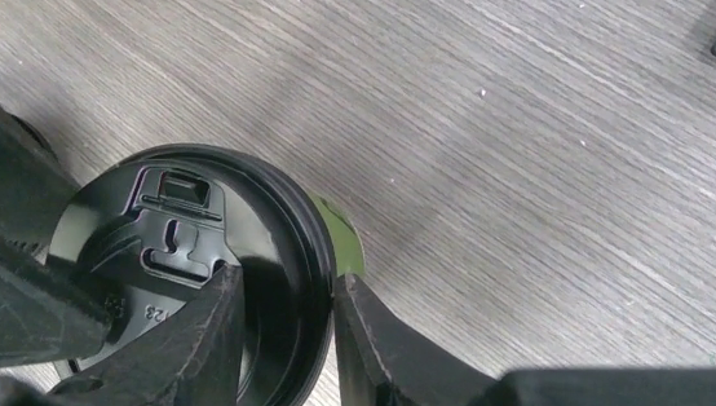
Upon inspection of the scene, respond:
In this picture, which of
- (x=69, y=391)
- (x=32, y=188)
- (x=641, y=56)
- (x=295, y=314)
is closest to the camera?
(x=69, y=391)

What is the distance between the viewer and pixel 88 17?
11.48 inches

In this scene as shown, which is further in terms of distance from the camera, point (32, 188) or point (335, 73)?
point (335, 73)

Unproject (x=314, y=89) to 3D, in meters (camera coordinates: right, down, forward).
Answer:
(-0.021, -0.053, 0.261)

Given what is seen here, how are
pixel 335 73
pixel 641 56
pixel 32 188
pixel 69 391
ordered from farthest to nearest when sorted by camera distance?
pixel 335 73 > pixel 641 56 > pixel 32 188 > pixel 69 391

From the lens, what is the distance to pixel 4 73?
0.305 m

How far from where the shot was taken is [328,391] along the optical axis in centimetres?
25.9

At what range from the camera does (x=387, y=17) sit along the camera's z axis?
254 mm

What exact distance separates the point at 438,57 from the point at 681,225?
11.6 cm

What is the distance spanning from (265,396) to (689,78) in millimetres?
199

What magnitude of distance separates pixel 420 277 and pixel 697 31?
0.467ft

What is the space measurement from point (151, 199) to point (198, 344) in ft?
0.204

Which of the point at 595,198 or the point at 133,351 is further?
the point at 595,198

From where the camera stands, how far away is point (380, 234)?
0.254m

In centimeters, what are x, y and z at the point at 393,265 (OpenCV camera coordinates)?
(1.5, 2.8, 25.3)

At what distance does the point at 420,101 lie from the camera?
0.250 m

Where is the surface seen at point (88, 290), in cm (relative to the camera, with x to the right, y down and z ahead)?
(-7.4, 2.4, 14.6)

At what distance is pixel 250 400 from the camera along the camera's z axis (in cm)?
13.3

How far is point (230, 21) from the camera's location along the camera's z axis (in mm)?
272

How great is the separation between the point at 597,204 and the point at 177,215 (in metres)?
0.170

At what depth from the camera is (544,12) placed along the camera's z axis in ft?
0.783

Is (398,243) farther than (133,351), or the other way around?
(398,243)

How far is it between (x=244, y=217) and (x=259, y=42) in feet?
0.516
